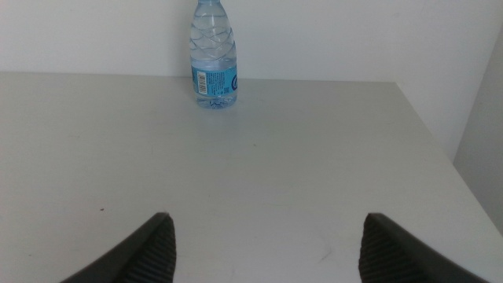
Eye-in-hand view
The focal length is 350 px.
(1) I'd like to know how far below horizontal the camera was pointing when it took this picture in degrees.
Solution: 30 deg.
